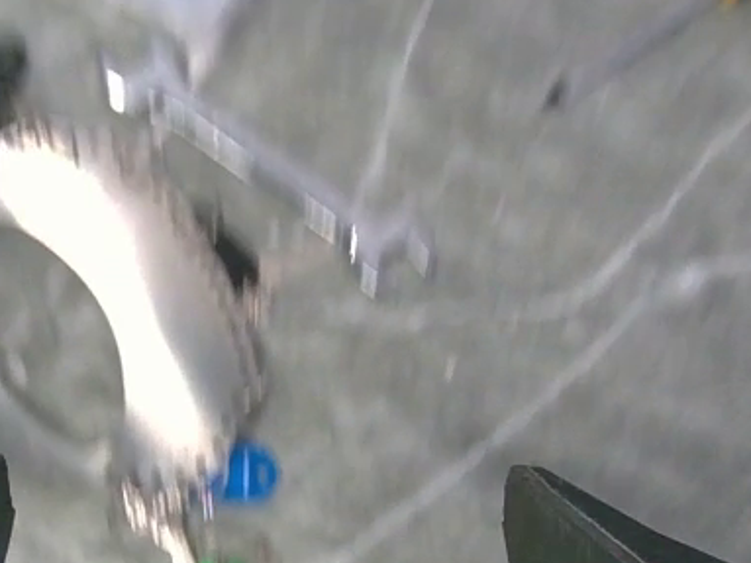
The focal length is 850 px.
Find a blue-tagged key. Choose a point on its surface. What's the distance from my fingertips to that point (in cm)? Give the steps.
Where the fingertips would meet: pixel (258, 484), depth ≈ 14.9 cm
Blue-tagged key: pixel (240, 475), depth ≈ 34.0 cm
Forward = object depth − fingertip depth = 34.0 − 14.9 = 19.1 cm
Right of the fingertips ≈ -1.5 cm
Down from the fingertips ≈ 2.1 cm
Distance = √(forward² + right² + down²) = √(19.1² + (-1.5)² + 2.1²) = 19.3 cm
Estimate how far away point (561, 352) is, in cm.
35.1
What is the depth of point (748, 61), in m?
0.381
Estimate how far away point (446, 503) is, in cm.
33.7
